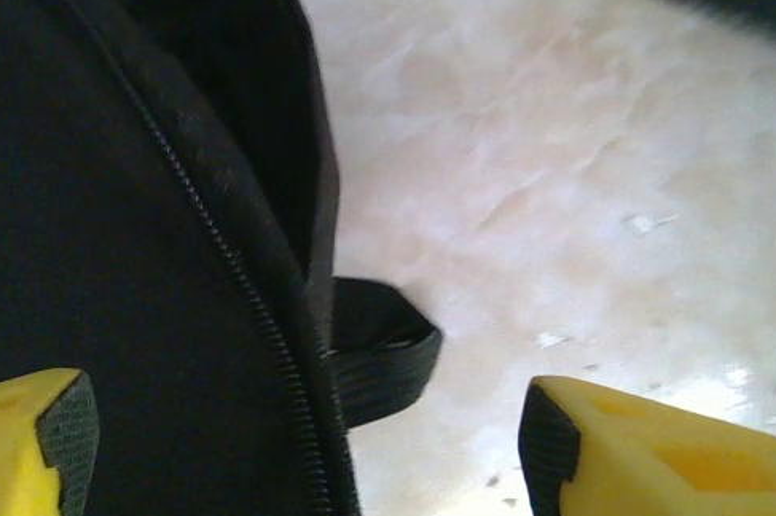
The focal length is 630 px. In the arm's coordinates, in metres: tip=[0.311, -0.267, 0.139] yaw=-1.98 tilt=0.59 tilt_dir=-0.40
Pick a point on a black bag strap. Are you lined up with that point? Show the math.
Black bag strap: at (386, 346)
Where the gripper would land: (308, 367)
Error right in the image ≈ 0.026 m
Error up in the image ≈ -0.007 m (as if seen from straight overhead; perspective puts the point's pixel above the landing spot)
Image right, in the arm's axes = (cos(yaw), sin(yaw)) = (cos(-1.98), sin(-1.98)) = (-0.398, -0.917)
Image up, in the arm's axes = (-sin(yaw), cos(yaw)) = (0.917, -0.398)
Move = error right · image right + error up · image up = 0.026 · (-0.398, -0.917) + (-0.007) · (0.917, -0.398) = (-0.017, -0.021) m
Target = tip + move = (0.311, -0.267) + (-0.017, -0.021) = (0.294, -0.288) m
Length of the move = √((-0.017)² + (-0.021)²) = 0.027 m
Lined up (within 0.02 m)? 0.027 ≥ 0.02, so no
